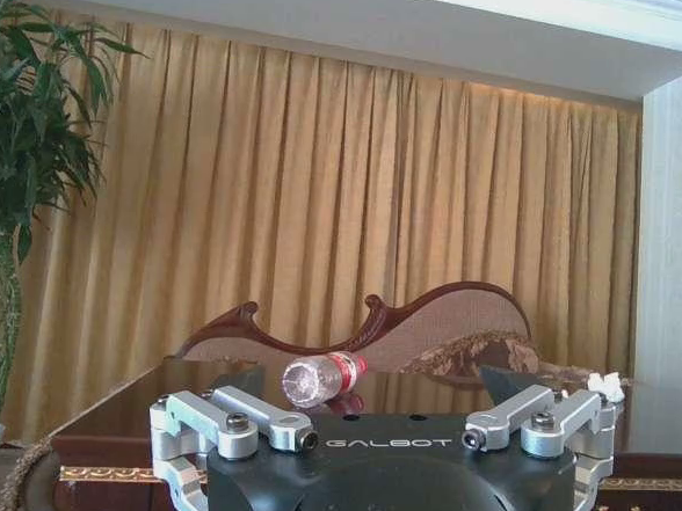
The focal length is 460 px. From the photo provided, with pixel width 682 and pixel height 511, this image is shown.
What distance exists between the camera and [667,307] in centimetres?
228.3

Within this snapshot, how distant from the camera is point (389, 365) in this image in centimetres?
200.3

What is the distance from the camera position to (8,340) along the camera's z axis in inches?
70.58

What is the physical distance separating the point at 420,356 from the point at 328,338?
30.59 inches

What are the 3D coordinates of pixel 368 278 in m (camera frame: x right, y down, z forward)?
(0.157, 0.135, 2.623)

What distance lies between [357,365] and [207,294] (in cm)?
202.6

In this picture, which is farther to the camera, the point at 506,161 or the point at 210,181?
the point at 506,161

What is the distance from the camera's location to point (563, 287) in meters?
2.83

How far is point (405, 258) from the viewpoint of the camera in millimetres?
2723

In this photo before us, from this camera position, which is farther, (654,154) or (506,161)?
(506,161)

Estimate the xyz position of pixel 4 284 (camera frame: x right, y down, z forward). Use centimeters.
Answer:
(-129.6, 11.2, 176.6)

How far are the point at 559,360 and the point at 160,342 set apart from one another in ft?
7.67

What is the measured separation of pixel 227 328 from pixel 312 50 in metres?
1.69

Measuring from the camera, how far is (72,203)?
7.982 feet

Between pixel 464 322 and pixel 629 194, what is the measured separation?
1767 millimetres

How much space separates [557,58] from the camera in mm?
2346

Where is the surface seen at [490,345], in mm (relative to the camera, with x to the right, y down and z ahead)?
(626, 381, 1891)

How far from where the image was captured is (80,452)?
412mm

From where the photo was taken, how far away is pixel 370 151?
273.1 cm

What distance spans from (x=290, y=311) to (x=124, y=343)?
90.0 centimetres

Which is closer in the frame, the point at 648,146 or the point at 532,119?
the point at 648,146
